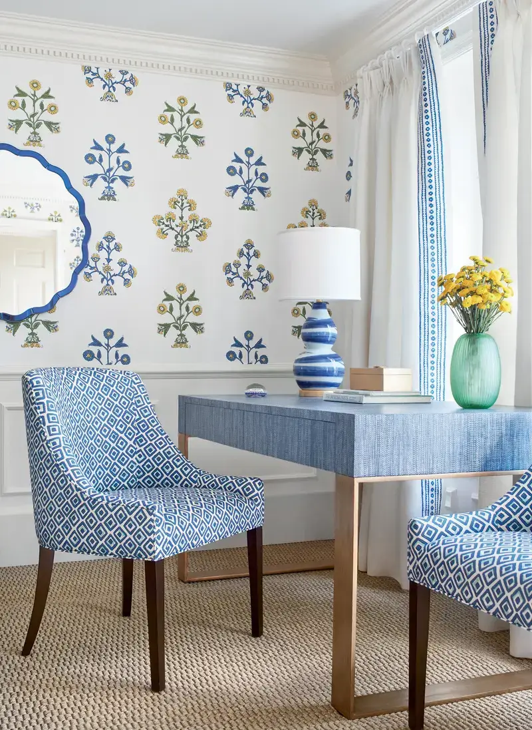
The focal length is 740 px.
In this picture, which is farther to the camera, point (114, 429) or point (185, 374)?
point (185, 374)

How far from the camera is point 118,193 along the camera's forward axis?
325 cm

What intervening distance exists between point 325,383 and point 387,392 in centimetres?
55

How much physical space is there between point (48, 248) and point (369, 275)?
1360 millimetres

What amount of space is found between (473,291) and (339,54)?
1.89 m

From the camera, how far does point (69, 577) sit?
290 cm

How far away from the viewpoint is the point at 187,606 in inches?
98.5

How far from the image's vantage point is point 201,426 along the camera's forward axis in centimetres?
260

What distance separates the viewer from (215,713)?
5.69 ft

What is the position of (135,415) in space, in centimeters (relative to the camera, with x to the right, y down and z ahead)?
(-42, 16, 239)

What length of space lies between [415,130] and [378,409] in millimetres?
1476

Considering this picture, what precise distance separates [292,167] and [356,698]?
2503 millimetres

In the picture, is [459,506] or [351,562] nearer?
[351,562]

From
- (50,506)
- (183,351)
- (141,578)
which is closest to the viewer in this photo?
(50,506)

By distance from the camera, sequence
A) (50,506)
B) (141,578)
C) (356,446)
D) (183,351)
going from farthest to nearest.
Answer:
(183,351) → (141,578) → (50,506) → (356,446)

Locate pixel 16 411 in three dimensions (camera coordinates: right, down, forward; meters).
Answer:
(-1.04, 0.19, 3.08)

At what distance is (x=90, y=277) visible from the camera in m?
3.20

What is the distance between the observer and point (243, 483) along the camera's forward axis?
222 centimetres

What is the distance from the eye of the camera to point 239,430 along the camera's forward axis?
7.45ft

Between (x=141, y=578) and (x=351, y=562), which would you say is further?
(x=141, y=578)

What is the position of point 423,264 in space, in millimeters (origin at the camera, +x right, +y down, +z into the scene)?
(587, -375, 2768)

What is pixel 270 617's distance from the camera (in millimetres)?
2404

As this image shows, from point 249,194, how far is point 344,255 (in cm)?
99
